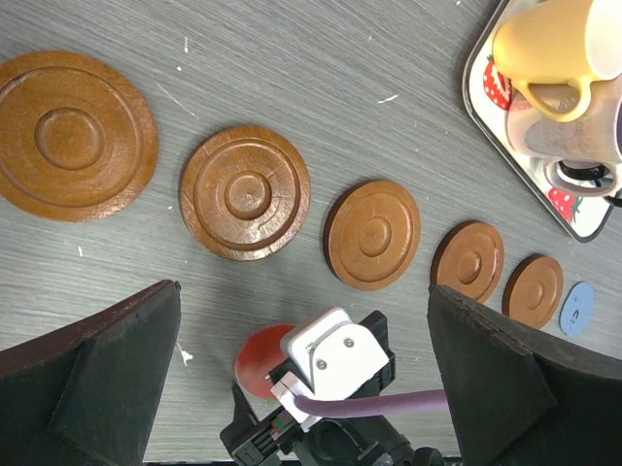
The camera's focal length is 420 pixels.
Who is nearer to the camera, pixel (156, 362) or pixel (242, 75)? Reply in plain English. Pixel (156, 362), by the look of it.
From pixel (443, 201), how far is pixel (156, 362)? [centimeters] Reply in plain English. The distance is about 38.9 centimeters.
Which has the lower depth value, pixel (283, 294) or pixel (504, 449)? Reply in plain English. Going with pixel (504, 449).
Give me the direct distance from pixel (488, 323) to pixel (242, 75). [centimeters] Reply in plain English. 28.4 centimeters or so.
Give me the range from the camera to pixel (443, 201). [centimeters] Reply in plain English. Estimated at 45.6 centimeters.
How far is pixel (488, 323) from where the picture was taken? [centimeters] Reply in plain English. The camera is 10.0 centimeters from pixel (488, 323).
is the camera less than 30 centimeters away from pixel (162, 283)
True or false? true
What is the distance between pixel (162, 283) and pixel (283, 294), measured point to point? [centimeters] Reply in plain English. About 25.5 centimeters.
